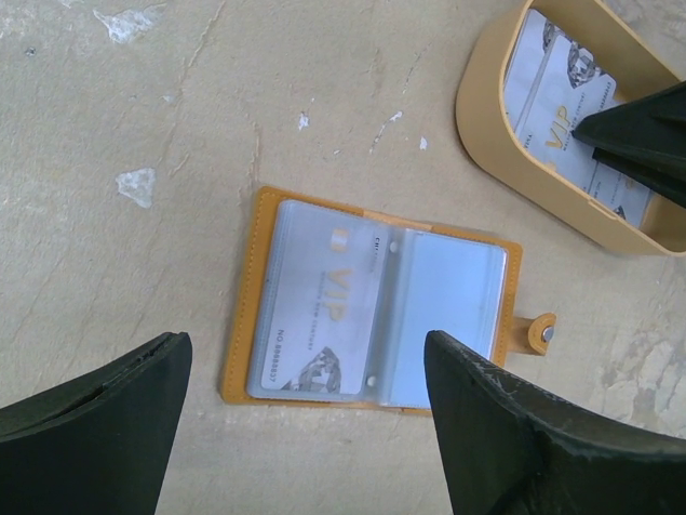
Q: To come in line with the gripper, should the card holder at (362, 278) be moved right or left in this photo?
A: left
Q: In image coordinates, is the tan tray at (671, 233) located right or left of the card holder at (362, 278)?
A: right
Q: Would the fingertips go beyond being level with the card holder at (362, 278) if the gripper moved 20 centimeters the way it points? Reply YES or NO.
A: YES
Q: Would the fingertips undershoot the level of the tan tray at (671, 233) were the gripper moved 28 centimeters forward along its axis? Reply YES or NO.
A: NO
